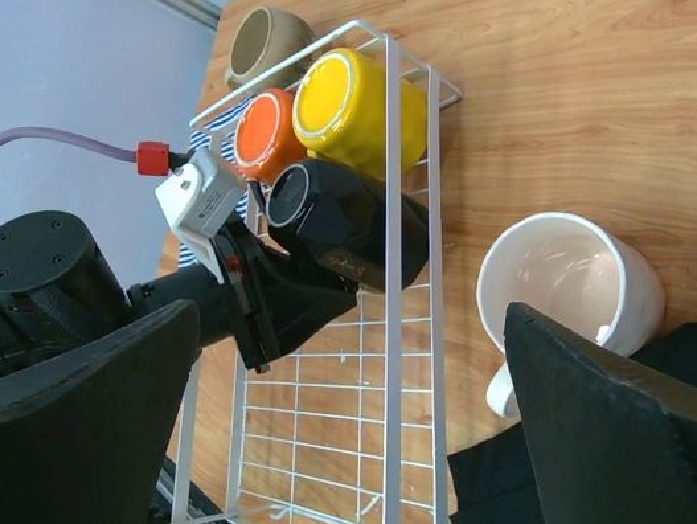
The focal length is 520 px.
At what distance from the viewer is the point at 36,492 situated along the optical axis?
3.22 inches

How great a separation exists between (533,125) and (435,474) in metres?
0.28

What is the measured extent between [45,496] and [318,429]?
457mm

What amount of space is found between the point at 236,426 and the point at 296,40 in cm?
42.5

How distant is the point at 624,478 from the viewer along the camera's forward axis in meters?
0.08

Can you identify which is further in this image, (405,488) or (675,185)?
(405,488)

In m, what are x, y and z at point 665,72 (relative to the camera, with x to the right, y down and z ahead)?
(0.218, -0.130, 0.336)

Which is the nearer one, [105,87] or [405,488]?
[405,488]

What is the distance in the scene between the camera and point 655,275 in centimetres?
30.0

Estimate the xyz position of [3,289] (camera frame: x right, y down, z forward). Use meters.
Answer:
(-0.169, 0.013, 0.258)

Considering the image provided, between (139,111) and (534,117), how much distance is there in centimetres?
69.1

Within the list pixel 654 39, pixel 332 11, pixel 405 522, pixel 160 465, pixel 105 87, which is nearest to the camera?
pixel 160 465

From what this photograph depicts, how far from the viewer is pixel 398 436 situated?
0.33 meters

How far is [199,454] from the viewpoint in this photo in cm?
67.5

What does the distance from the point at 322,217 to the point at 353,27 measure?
14.6cm

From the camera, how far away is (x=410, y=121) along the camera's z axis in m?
0.41

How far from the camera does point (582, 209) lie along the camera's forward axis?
14.31 inches

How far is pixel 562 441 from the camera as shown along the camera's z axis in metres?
0.10

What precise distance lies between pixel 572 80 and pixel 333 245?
22.6cm

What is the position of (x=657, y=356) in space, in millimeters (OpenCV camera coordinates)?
(176, 54, 284)

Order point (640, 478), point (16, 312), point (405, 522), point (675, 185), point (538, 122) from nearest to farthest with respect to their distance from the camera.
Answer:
point (640, 478) < point (16, 312) < point (675, 185) < point (538, 122) < point (405, 522)

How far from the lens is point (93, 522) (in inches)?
3.87
